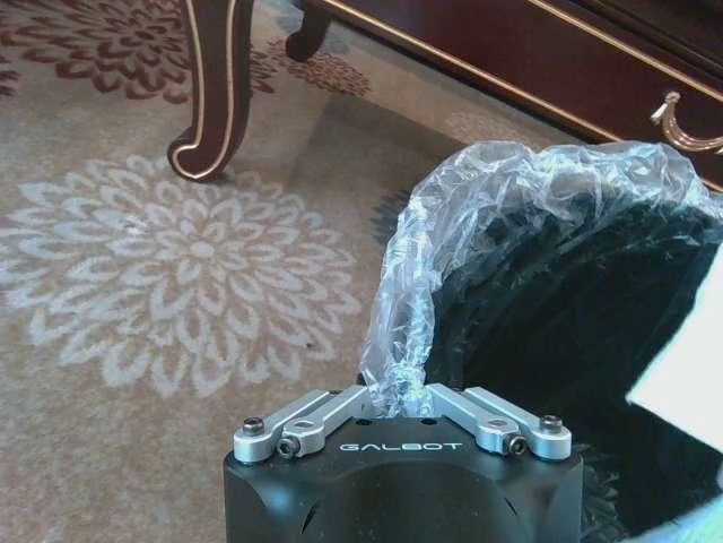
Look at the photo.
Is the surface at 190,369 farther from the camera than the curved table leg at pixel 216,92, or is it the other way around?

the curved table leg at pixel 216,92

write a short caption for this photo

a robot gripper pinches the edge of a clear plastic liner above a patterned carpet.

Length of the straight line joining the curved table leg at pixel 216,92 and the surface at 432,110, in centimeters?

approx. 90.9 cm

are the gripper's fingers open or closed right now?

closed on the plastic

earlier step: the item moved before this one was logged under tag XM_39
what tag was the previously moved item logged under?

tag XM_39

Tell me the distance between the camera and the surface at 54,464. Answer in centimeters.

approx. 37.4 cm

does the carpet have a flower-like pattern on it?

yes, it has big flower-like designs.

